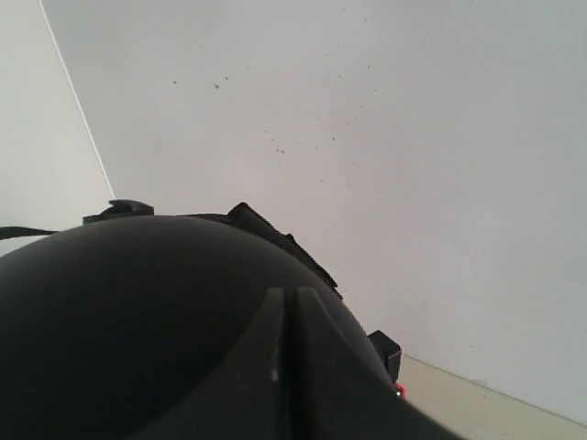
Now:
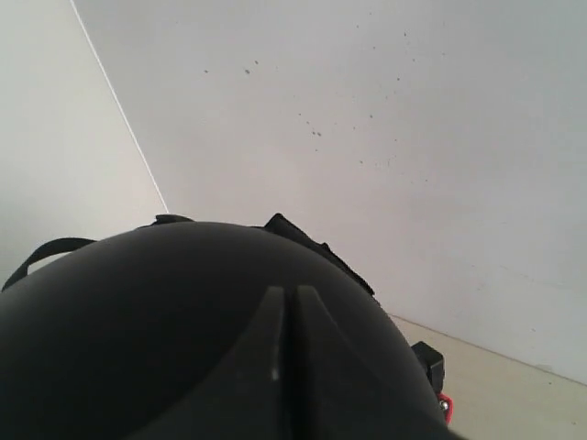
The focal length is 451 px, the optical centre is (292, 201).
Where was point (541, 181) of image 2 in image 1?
[483, 208]
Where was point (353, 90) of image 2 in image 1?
[318, 112]
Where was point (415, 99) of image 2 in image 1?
[374, 125]
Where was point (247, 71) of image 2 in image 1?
[216, 86]
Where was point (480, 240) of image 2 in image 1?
[427, 260]
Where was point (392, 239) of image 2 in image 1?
[346, 256]
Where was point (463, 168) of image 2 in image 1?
[415, 192]
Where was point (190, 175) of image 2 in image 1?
[149, 183]
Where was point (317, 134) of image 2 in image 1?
[281, 151]
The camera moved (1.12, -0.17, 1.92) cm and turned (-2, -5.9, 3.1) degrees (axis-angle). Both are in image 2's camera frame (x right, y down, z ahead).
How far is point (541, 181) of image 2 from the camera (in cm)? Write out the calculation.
In image 1: (483, 208)
Lens distortion: small
Without the rotation = (483, 208) rotated by (2, 5.9, -3.1) degrees = (540, 180)
Shift in x = 540 - 541 = -1 px, too small to triangulate
Depth ≈ 45.7 cm
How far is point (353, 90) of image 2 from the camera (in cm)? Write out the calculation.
In image 1: (318, 112)
Lens distortion: small
Without the rotation = (318, 112) rotated by (2, 5.9, -3.1) degrees = (360, 92)
Shift in x = 360 - 353 = 7 px, too small to triangulate
Depth ≈ 53.3 cm
